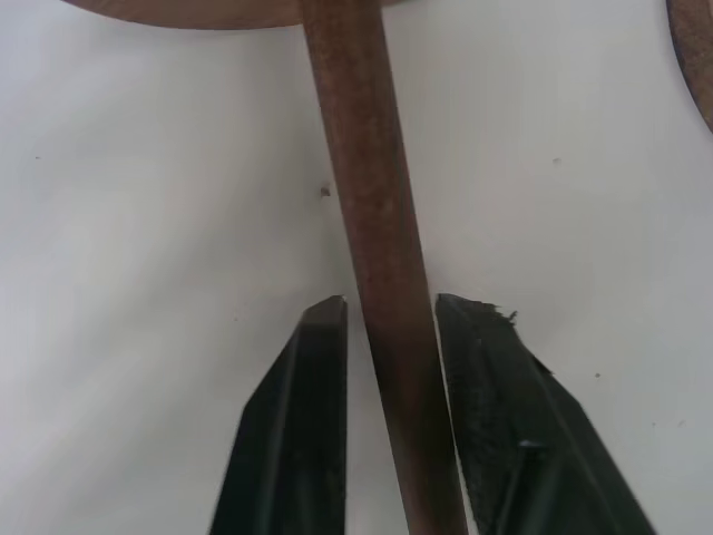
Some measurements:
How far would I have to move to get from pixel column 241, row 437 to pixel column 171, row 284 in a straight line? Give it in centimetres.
roughly 6.0 cm
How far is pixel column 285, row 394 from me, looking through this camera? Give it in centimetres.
The depth is 6.7 cm.
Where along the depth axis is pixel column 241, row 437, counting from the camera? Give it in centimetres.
It's 6.3 cm away.
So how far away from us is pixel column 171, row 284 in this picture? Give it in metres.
It's 0.111 m away.
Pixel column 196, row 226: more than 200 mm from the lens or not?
No
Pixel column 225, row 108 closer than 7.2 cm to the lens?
No
